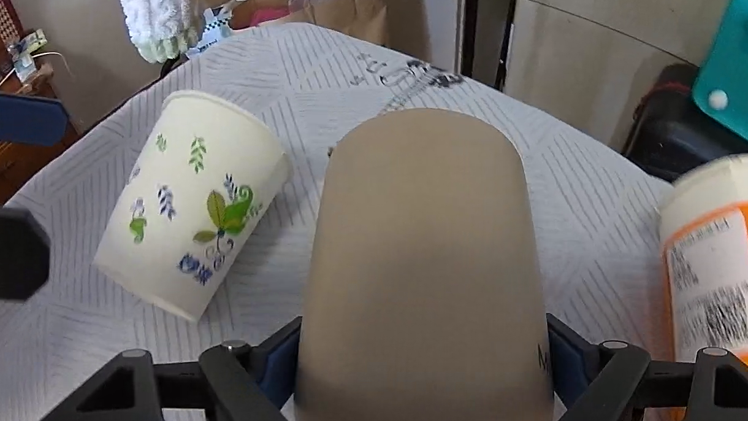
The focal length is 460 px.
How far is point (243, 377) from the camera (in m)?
0.08
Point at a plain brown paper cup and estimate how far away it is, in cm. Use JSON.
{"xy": [422, 277], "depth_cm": 10.4}
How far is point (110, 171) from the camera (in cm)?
22.5
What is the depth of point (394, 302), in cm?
10.1
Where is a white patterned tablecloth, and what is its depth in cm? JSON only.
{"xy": [318, 80], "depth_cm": 27.0}
